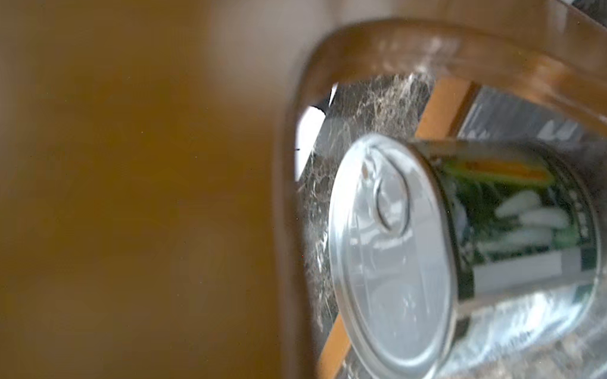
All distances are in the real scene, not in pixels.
The direct distance between the spot at (474, 223) and the spot at (598, 253) works out to 0.06 meters.
Measured point to point, the spot at (545, 358) and the spot at (491, 288) are 0.08 meters apart.
Judging by eye, the spot at (598, 253) is 0.12 meters from the camera.
The photo places the spot at (544, 292) at a depth of 0.11 meters.
From where the picture was taken, the spot at (545, 358) is about 0.15 meters away.
